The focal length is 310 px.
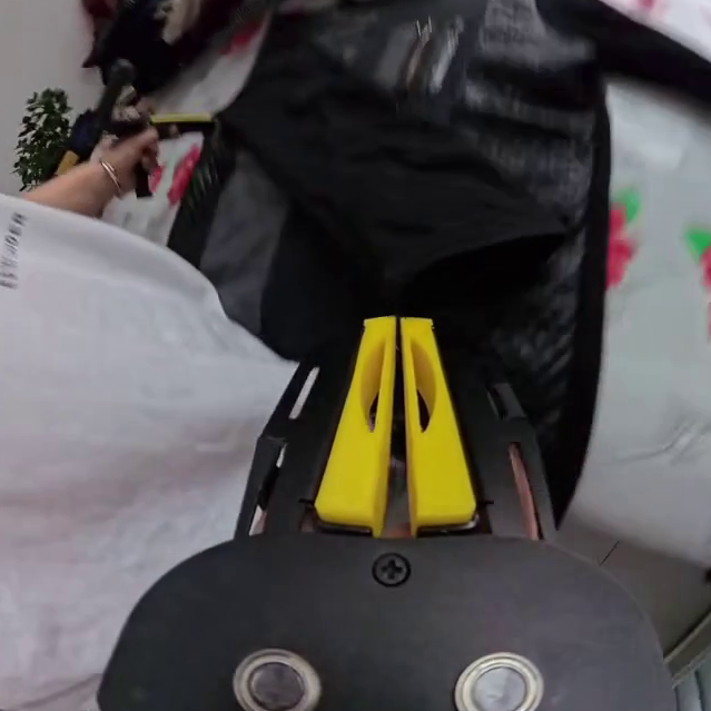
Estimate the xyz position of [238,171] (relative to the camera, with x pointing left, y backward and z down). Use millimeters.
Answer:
(149, -329, -222)

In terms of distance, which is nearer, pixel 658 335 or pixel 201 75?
pixel 658 335

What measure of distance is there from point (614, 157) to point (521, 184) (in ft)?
0.28

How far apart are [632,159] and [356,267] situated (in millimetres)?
241

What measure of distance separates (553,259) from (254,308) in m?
0.26

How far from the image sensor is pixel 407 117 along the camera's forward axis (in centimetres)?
22.5

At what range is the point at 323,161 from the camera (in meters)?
0.26

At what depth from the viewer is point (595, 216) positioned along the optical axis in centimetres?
15.7

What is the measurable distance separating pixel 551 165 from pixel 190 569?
0.28m

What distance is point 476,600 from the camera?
0.133 ft

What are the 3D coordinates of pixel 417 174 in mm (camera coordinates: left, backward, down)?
(-48, -219, -145)

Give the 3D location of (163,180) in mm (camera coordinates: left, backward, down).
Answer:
(376, -474, -321)

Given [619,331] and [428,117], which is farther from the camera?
[428,117]

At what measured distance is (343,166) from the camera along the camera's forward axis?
0.817ft

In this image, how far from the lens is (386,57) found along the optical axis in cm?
23.8

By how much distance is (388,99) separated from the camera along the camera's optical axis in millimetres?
234

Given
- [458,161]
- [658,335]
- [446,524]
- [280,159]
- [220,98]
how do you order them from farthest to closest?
[220,98] → [280,159] → [458,161] → [658,335] → [446,524]

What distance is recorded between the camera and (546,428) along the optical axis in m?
0.17

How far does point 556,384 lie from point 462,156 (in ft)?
0.59

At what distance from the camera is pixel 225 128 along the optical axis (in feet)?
1.11

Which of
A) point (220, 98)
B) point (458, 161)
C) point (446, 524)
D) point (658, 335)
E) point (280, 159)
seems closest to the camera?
point (446, 524)

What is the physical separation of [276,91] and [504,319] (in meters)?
0.40
